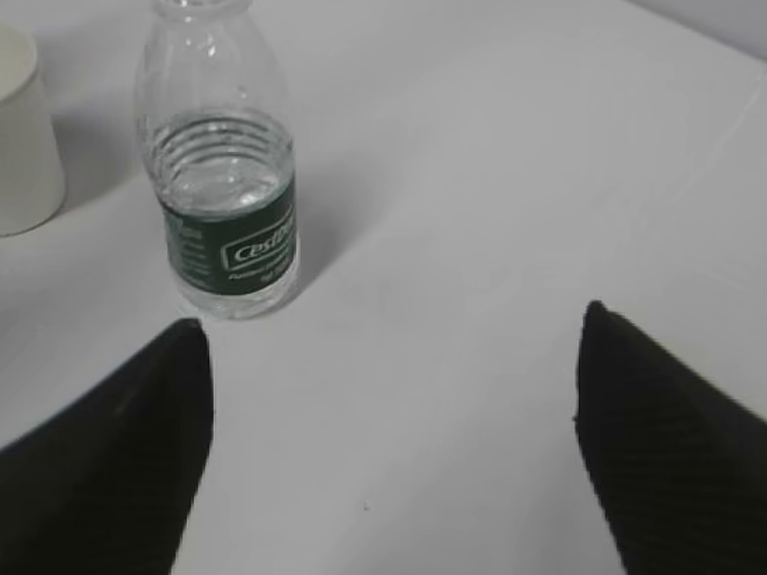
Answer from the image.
> Which piece, left or right, would the cup land in if the picture were sliced top to bottom at a point between the cup and the bottle located at (211, 96)?
(A) right (B) left
(B)
> To stop the cup from being pushed sideways into the bottle located at (211, 96), which side of the cup should a stopper go on, left or right, as the camera sees it?
(A) right (B) left
(A)
> If objects in the photo were listed from top to bottom, which of the bottle located at (211, 96) or the cup would come earlier?
(A) the cup (B) the bottle
(B)
